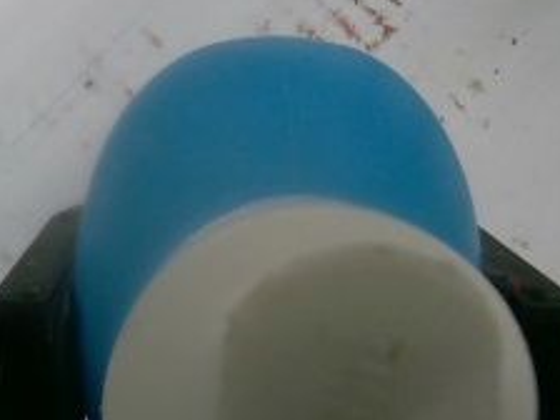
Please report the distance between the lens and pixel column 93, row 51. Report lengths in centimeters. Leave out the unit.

21.3

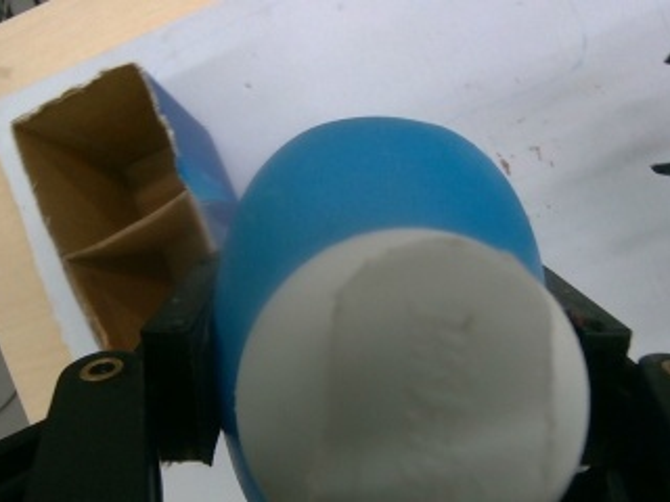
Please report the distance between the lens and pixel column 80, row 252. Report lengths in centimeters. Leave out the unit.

29.5

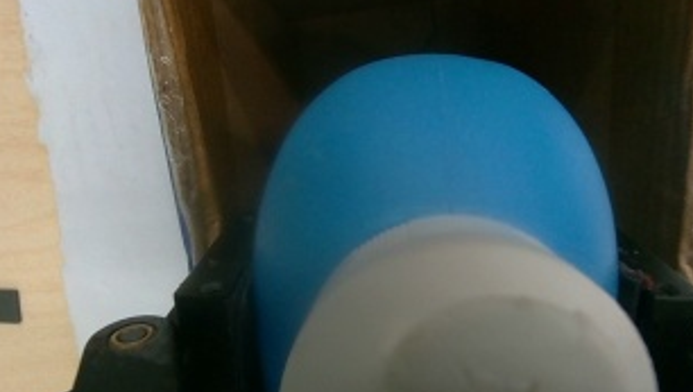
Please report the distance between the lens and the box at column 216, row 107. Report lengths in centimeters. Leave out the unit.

10.6

